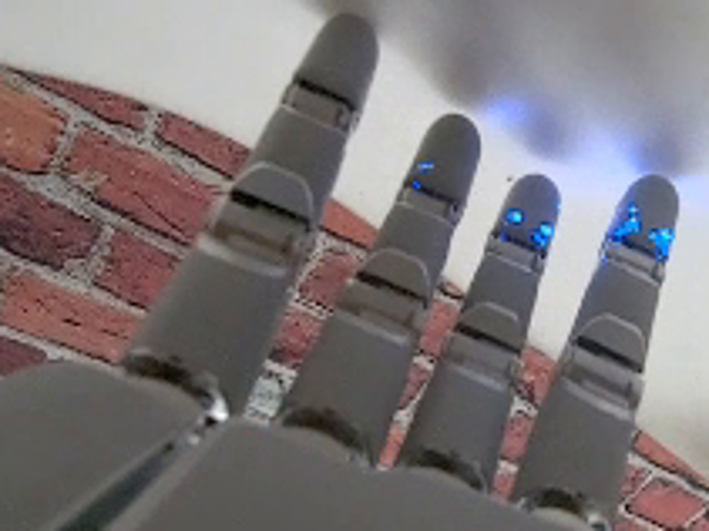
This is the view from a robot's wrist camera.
Q1. Distance from point (169, 193) to point (89, 347)? Give it in cm.
A1. 16.5 cm

Q2. What's the camera's distance to point (132, 223)? Give it in cm.
A2. 63.0 cm

Q3. What's the z-distance of point (169, 193) from the camera? Give it in cm.
A3. 61.5 cm

